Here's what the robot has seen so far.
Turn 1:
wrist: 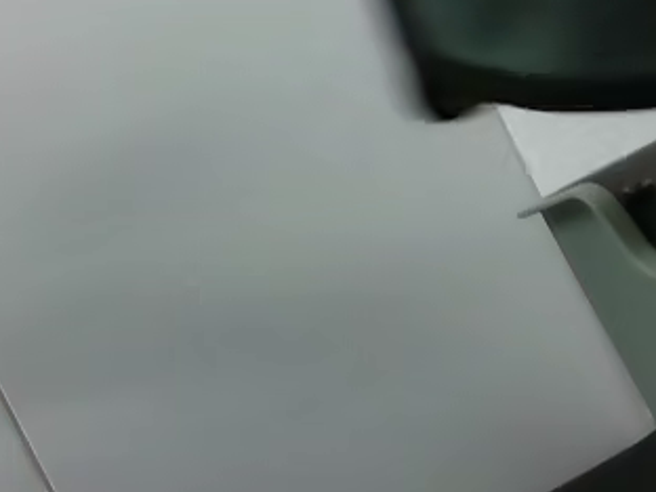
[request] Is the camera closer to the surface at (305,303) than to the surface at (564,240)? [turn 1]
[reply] no
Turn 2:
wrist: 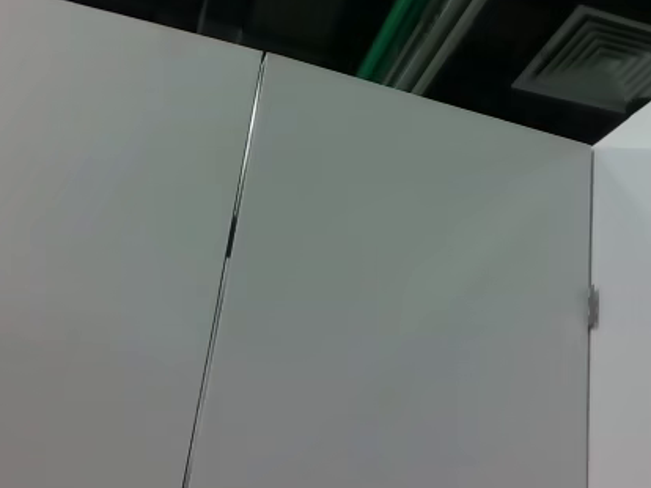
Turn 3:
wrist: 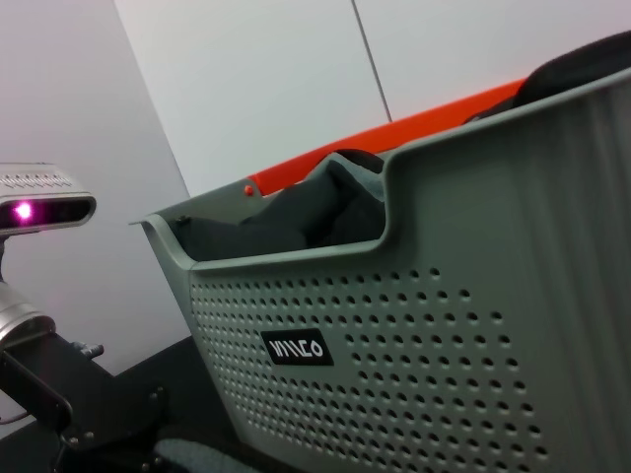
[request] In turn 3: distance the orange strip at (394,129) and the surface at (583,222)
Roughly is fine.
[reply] It comes to 37 cm.
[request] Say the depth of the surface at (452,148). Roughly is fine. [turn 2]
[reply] I'd say 104 cm.
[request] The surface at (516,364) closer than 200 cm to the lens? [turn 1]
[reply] yes
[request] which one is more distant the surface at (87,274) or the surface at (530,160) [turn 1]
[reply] It would be the surface at (530,160).
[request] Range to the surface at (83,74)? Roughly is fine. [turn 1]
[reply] I'd estimate 79 cm.
